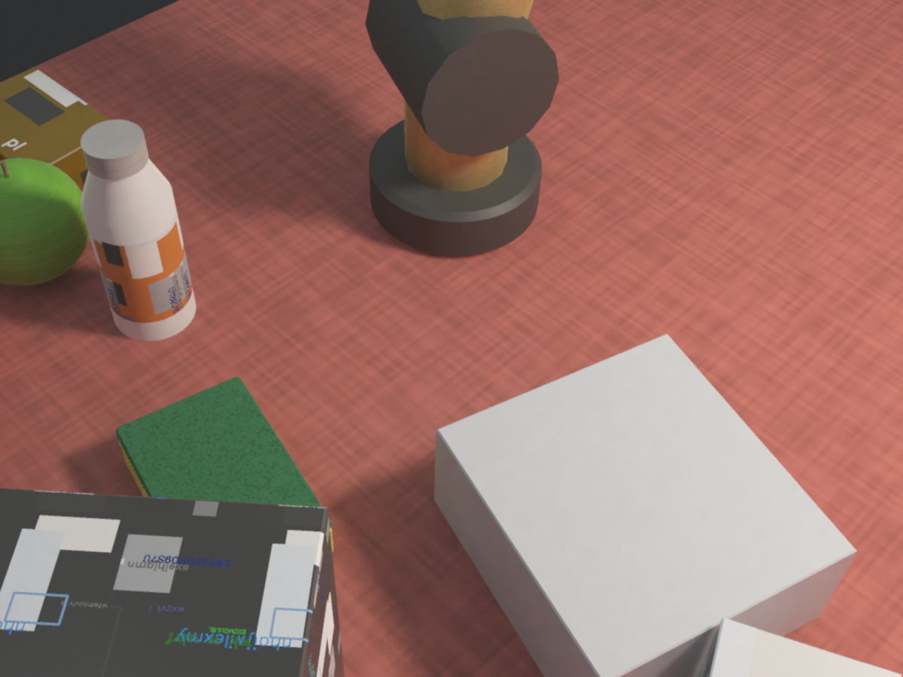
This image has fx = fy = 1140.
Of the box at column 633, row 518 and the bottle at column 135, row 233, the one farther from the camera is the bottle.
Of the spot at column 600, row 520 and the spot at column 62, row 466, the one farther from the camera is the spot at column 62, row 466.
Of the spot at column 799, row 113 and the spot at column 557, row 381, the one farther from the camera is the spot at column 799, row 113.
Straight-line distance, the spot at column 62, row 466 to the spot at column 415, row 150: 26.0 cm.
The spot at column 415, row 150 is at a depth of 66.0 cm.
